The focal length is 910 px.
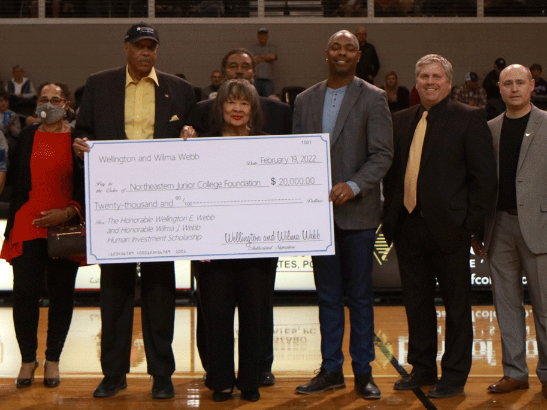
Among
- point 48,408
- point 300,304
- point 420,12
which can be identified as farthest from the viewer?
point 420,12

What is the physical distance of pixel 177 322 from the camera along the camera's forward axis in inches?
284

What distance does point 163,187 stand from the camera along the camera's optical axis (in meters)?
4.60

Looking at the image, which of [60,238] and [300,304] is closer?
[60,238]

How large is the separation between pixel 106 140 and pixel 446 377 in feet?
7.03

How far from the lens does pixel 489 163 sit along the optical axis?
15.4ft

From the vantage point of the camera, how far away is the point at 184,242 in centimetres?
455

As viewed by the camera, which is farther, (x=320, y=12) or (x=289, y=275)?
(x=320, y=12)

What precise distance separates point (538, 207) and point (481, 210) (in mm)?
313

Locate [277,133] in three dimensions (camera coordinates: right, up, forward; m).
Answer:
(0.02, 0.39, 4.99)

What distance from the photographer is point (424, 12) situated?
15.3 m

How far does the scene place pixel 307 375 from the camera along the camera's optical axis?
17.3 ft

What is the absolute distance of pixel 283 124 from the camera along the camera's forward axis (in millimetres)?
5034

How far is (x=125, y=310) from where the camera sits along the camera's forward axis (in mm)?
4730

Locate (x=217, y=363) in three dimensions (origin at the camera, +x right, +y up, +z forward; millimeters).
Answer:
(-280, -794, 4613)

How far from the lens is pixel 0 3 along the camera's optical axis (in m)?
15.1

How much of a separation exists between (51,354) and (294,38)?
11.0 m

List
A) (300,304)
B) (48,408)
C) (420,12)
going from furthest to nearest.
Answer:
(420,12), (300,304), (48,408)

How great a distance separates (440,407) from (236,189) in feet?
4.83

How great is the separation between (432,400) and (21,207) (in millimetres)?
2363

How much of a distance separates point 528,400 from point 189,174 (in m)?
2.06

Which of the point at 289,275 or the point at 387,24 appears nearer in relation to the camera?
the point at 289,275

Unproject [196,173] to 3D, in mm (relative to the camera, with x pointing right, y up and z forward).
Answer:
(-389, 161, 4605)
